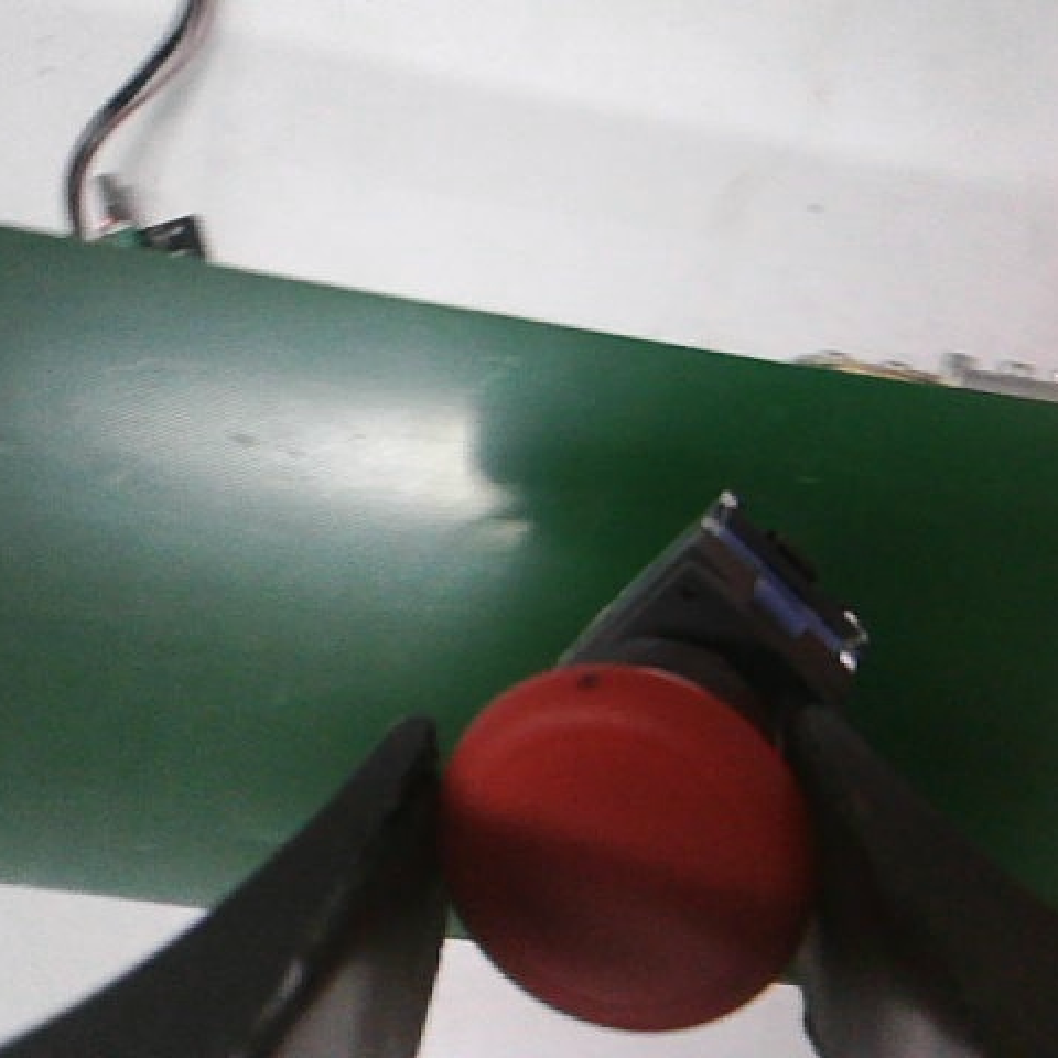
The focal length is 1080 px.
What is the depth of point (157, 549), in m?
0.250
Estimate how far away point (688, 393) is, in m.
0.255
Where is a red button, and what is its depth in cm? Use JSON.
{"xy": [629, 847], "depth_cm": 9.5}
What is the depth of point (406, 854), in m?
0.092
